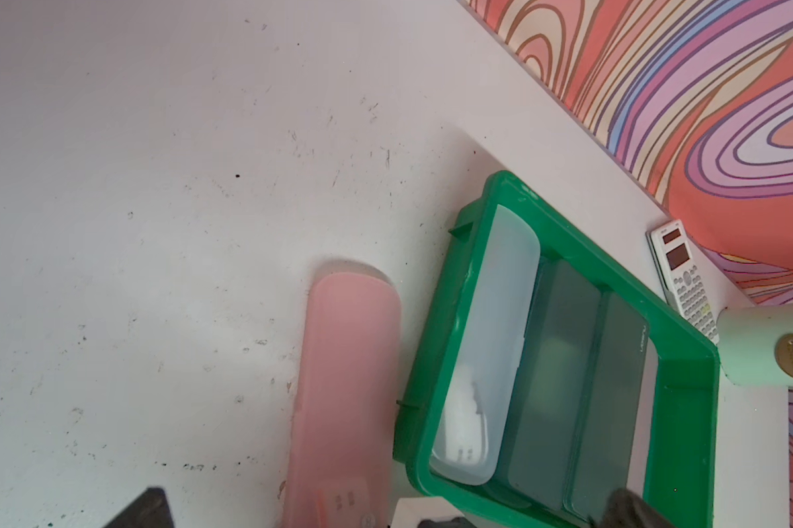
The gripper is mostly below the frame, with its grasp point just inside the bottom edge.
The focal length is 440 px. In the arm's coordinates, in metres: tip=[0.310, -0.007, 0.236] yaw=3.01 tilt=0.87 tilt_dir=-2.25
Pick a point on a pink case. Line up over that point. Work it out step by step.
Pink case: pixel (344, 406)
Going straight down, the gripper lands at: (199, 427)
Offset right in the image: about 0.100 m
Offset up in the image: about 0.009 m
Image right, in the arm's axes = (cos(yaw), sin(yaw)) = (cos(3.01), sin(3.01)) = (-0.991, 0.131)
Image up, in the arm's axes = (-sin(yaw), cos(yaw)) = (-0.131, -0.991)
Move = offset right * image right + offset up * image up = 0.100 * (-0.991, 0.131) + 0.009 * (-0.131, -0.991) = (-0.100, 0.004) m
Goal = tip + move = (0.310, -0.007) + (-0.100, 0.004) = (0.210, -0.003) m
Length of the move = sqrt((-0.100)^2 + 0.004^2) = 0.100 m
Lined up before moving (within 0.02 m)? 0.100 >= 0.02, so no
